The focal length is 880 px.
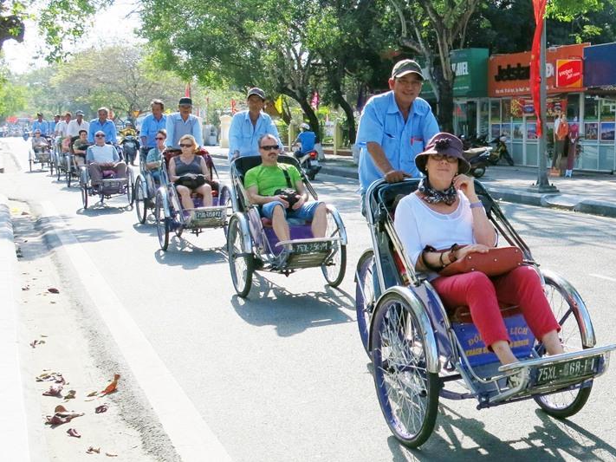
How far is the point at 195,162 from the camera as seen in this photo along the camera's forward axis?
1207 cm

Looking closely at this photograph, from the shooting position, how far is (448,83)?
24.8 meters

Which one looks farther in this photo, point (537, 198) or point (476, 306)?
point (537, 198)

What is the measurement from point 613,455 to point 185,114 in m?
10.5

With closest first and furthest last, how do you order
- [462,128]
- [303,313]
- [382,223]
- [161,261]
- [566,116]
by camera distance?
[382,223] < [303,313] < [161,261] < [566,116] < [462,128]

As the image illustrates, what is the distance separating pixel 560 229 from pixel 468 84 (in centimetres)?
1631

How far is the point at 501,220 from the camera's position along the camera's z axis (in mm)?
5215

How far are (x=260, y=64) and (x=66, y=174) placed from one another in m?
13.0

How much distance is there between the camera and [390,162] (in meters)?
6.23

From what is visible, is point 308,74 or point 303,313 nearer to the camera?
point 303,313

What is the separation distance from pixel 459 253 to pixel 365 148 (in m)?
1.90

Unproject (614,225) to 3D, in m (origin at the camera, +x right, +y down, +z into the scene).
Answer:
(4.74, -0.08, 13.66)

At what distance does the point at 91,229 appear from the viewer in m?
14.0

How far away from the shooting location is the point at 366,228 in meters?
12.7

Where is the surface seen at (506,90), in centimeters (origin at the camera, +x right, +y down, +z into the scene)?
(623, -441, 2774)

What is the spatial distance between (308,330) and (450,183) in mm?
2479

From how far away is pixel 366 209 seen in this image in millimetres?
5618

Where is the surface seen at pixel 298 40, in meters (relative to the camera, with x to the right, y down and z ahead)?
(-0.36, -7.11, 32.91)

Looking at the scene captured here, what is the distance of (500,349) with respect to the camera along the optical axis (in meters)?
4.16

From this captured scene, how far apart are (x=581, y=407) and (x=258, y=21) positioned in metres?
30.4

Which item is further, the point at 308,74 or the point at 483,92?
the point at 308,74

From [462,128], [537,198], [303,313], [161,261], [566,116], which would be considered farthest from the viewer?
[462,128]

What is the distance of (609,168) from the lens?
23.7m
